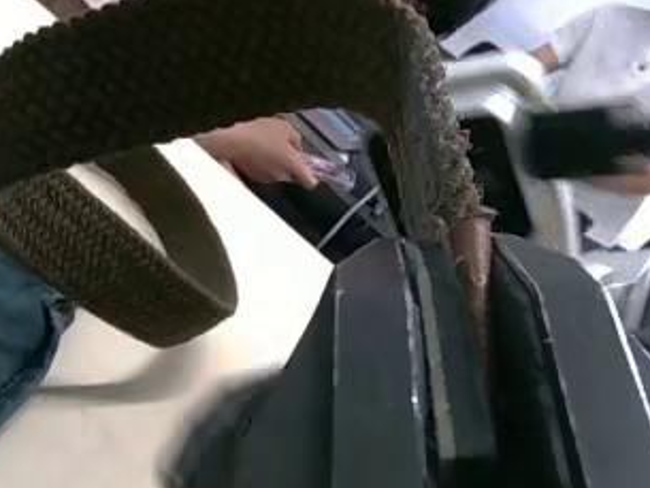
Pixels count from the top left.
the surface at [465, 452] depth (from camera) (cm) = 6.1
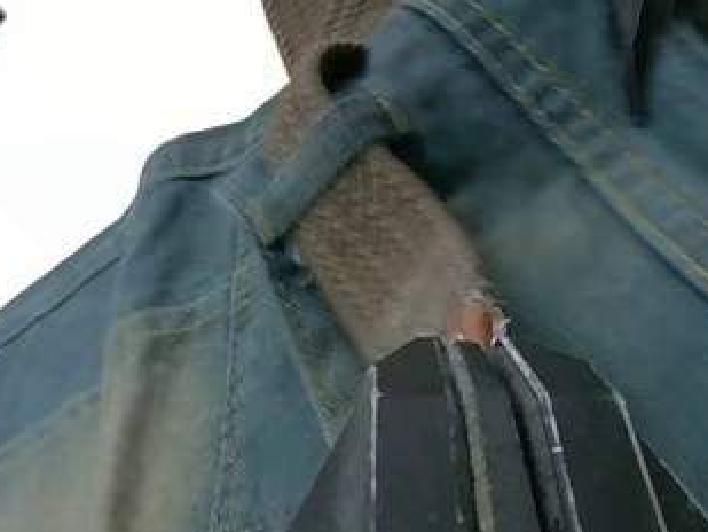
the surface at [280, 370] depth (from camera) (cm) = 23.0
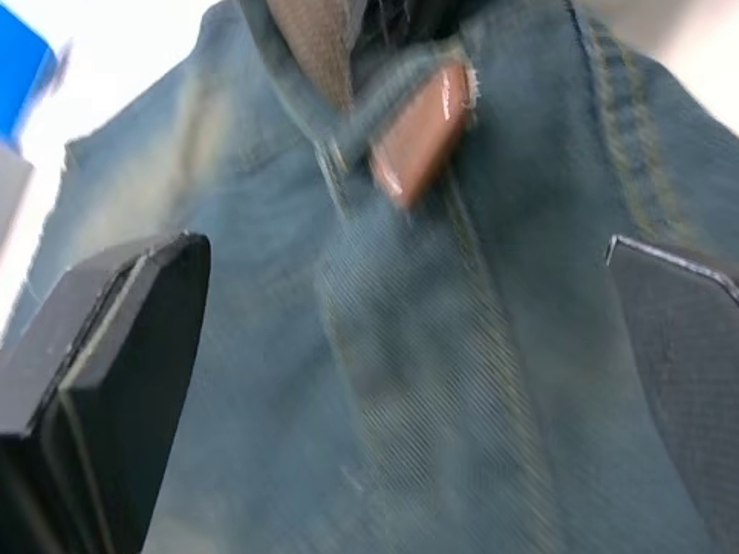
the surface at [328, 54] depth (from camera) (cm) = 23.1
